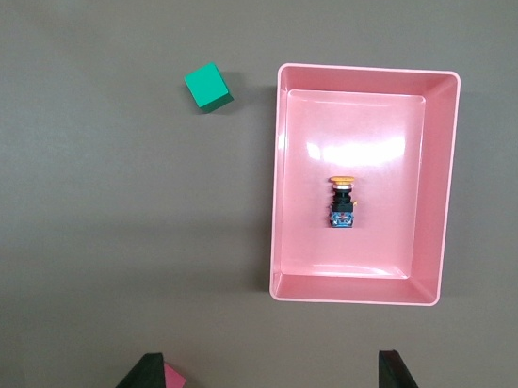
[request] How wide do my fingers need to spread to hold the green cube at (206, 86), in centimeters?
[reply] 4.9 cm.
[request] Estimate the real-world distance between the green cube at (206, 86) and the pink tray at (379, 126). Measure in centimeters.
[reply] 26.8 cm.
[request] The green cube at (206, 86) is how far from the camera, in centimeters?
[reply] 52.1 cm.
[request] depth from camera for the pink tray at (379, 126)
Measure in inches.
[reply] 22.6 in.
